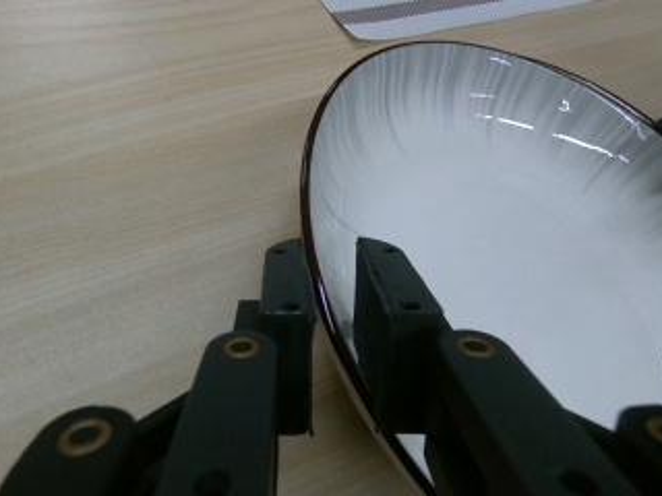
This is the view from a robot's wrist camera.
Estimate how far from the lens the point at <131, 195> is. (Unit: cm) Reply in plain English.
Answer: The distance between the lens and the point at <131, 195> is 16 centimetres.
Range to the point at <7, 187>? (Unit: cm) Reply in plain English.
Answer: Measured from the camera, the point at <7, 187> is 15 centimetres away.
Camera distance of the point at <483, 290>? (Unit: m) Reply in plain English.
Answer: The depth of the point at <483, 290> is 0.18 metres.
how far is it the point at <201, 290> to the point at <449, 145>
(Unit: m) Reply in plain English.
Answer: Straight-line distance, the point at <201, 290> to the point at <449, 145>: 0.12 metres.
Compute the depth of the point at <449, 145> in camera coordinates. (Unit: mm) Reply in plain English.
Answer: The z-distance from the camera to the point at <449, 145> is 192 millimetres.
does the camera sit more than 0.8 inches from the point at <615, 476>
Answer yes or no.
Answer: yes
